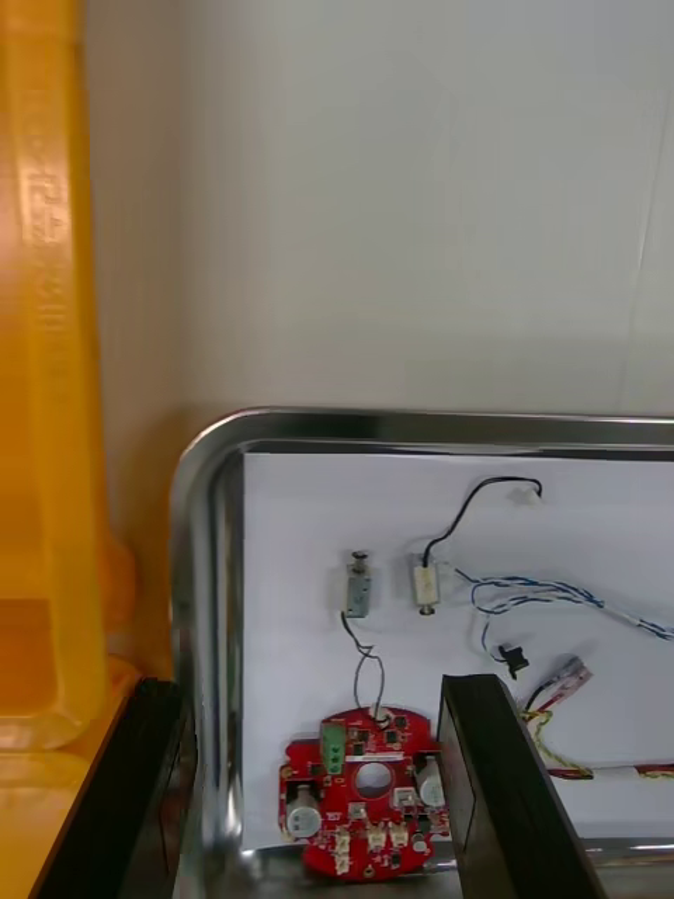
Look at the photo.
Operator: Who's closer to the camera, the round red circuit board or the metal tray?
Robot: The metal tray
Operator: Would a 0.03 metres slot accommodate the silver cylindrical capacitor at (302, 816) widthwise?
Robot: Yes
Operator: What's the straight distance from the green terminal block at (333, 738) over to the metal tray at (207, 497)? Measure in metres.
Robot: 0.14 metres
